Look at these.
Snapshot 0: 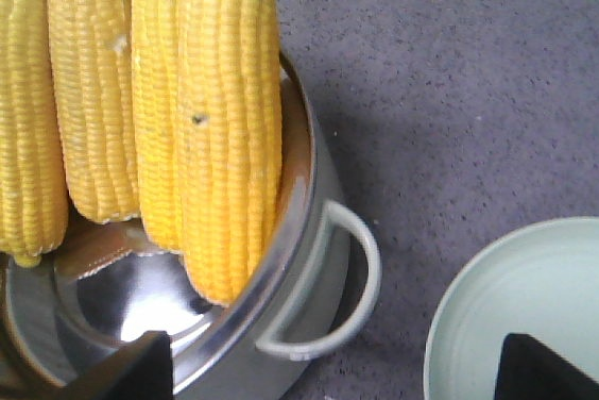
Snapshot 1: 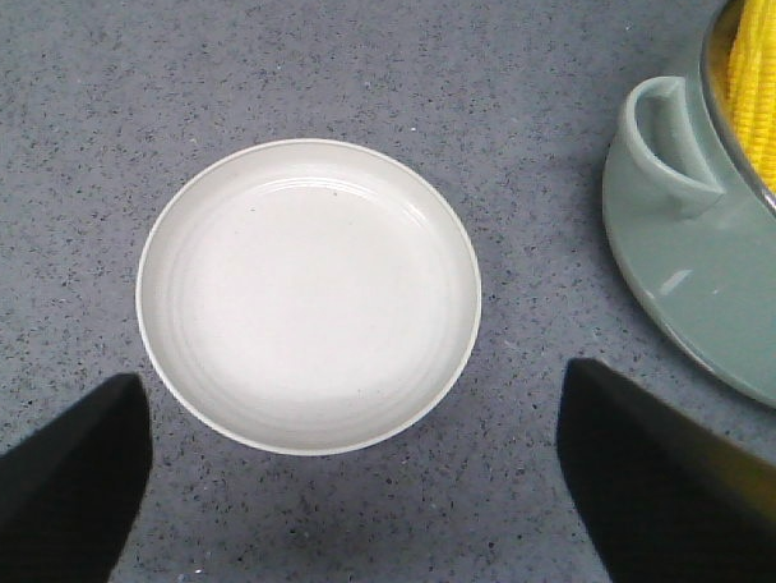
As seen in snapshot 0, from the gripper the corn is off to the left.
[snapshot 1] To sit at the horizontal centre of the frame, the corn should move left.
